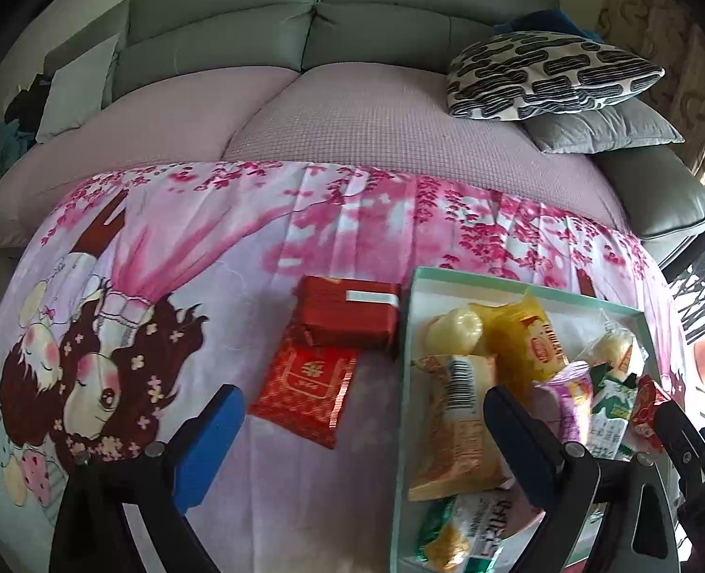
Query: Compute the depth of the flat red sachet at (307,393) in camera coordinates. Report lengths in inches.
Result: 7
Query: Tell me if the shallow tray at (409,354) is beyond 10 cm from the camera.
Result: yes
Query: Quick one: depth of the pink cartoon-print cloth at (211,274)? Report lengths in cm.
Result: 24
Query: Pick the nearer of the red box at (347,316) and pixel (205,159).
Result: red box at (347,316)
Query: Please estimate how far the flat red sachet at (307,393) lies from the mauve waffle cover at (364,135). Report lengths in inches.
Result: 13
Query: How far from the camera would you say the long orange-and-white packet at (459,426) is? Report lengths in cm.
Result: 14
